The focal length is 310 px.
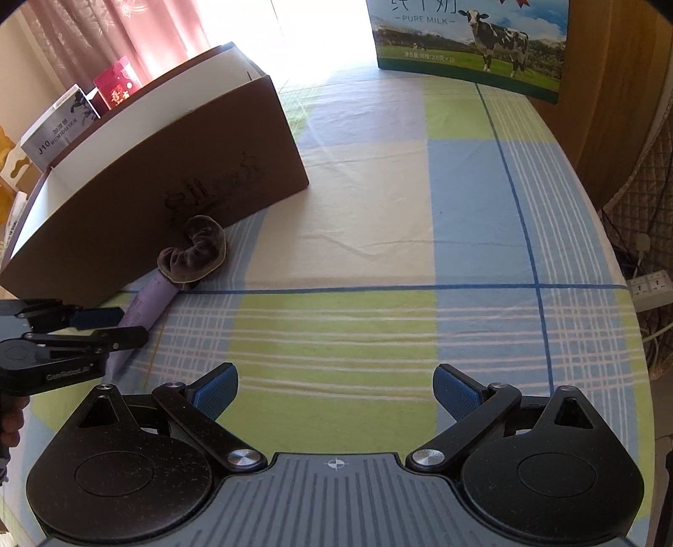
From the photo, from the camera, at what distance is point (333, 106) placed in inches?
14.01

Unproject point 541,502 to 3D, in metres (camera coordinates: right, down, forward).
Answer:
(0.037, 0.038, 0.038)

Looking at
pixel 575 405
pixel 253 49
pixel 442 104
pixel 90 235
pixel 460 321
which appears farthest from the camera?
pixel 253 49

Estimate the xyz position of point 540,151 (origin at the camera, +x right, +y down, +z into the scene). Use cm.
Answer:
(20.9, -14.3, 25.0)

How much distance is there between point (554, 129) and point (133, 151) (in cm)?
75.1

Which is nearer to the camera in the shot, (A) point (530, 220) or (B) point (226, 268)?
(A) point (530, 220)

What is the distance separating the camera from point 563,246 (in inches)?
7.79

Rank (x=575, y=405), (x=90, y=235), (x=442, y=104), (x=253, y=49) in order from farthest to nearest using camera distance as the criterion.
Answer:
(x=253, y=49)
(x=442, y=104)
(x=90, y=235)
(x=575, y=405)

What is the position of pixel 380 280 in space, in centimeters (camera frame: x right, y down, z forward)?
(3.1, -0.8, 22.0)

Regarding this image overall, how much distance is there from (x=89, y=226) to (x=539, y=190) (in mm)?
395

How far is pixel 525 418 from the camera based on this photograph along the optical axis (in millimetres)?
77

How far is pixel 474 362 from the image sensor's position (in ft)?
0.582

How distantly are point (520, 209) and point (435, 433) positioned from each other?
0.615ft

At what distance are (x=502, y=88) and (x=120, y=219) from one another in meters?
0.470

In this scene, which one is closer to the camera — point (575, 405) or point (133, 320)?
point (575, 405)

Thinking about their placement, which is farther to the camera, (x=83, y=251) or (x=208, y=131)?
(x=83, y=251)

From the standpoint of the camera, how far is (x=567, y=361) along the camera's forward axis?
6.30 inches

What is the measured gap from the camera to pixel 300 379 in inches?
7.77

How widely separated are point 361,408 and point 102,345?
18.0cm

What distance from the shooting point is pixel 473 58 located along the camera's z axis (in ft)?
0.988

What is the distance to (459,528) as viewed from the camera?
37mm

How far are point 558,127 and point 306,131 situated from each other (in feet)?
1.871

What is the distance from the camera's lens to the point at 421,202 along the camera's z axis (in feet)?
0.807
